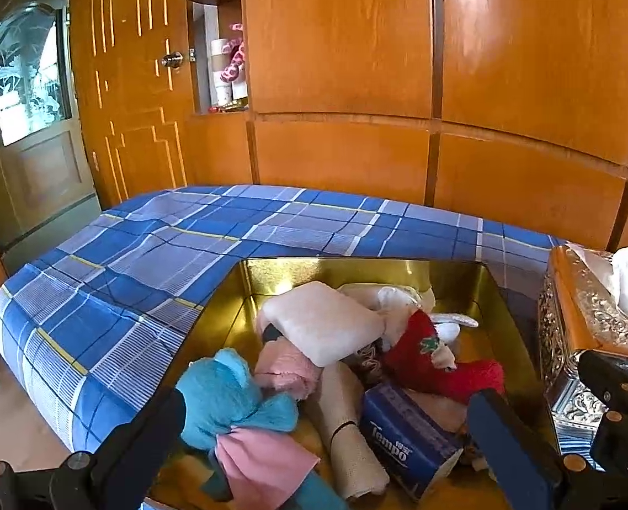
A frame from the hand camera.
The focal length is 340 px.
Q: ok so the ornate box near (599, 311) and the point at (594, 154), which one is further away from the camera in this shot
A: Measured from the camera, the farther of the ornate box near (599, 311) and the point at (594, 154) is the point at (594, 154).
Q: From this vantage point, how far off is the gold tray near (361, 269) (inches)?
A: The gold tray near (361, 269) appears at a camera distance of 14.4 in.
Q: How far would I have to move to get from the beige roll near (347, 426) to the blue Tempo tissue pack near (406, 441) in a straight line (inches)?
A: distance from the beige roll near (347, 426) to the blue Tempo tissue pack near (406, 441) is roughly 1.6 in
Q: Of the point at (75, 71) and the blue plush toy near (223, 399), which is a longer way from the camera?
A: Looking at the point at (75, 71) and the blue plush toy near (223, 399), the one further back is the point at (75, 71).
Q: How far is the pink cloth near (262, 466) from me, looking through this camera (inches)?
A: Looking through the camera, the pink cloth near (262, 466) is about 6.8 in away.
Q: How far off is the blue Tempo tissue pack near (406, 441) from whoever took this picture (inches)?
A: The blue Tempo tissue pack near (406, 441) has a depth from the camera of 6.8 in.
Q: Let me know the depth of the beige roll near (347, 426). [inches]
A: From the viewpoint of this photo, the beige roll near (347, 426) is 7.6 in away.
